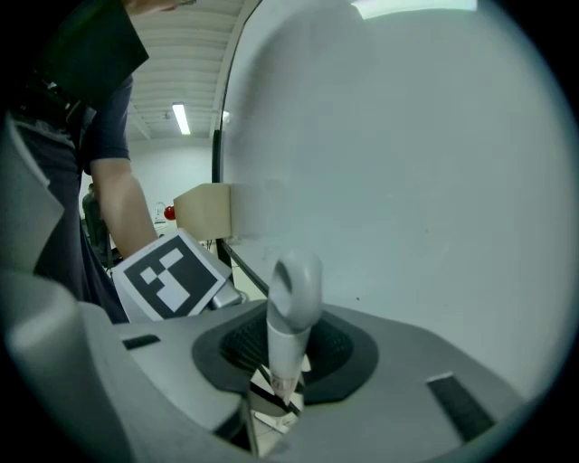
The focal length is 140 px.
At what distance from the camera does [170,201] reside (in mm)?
2781

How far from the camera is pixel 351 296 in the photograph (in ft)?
0.230

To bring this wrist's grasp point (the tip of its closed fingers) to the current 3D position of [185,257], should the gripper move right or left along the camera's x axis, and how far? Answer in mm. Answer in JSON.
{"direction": "left", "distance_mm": 77}

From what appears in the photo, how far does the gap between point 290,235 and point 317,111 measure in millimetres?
91

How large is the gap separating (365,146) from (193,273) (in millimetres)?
140

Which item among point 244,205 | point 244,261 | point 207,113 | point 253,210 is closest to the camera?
point 253,210

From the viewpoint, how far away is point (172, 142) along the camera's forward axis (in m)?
2.574

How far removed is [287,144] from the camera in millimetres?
99

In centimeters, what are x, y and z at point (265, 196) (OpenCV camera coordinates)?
(-2.3, -3.2, 13.4)

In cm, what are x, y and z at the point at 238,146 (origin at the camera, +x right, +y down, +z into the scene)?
(-8.0, -13.0, 19.1)

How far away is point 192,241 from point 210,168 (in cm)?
404.6

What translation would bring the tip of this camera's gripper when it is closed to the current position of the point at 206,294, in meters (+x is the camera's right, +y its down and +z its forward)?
(-0.057, -0.002, -0.015)

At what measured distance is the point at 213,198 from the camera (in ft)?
0.775

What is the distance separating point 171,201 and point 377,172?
411.6 cm

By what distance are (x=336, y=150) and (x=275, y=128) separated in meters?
0.074

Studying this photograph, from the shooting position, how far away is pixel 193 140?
2.852 m

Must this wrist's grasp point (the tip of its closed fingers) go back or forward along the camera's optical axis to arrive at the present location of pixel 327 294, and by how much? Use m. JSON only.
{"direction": "back", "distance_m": 0.023}

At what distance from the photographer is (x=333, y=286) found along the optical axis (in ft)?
0.261

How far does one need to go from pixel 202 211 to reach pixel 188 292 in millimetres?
189

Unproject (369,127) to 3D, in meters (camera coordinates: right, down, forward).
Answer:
(0.039, -0.048, 0.051)

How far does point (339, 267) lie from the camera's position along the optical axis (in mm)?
75

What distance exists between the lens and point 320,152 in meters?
0.076

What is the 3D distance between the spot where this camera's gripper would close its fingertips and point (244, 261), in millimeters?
122

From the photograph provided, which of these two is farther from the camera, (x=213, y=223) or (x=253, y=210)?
(x=213, y=223)

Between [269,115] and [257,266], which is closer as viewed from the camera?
[269,115]

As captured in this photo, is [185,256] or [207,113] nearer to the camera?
[185,256]

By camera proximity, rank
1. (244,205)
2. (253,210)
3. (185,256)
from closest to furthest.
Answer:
(185,256) → (253,210) → (244,205)
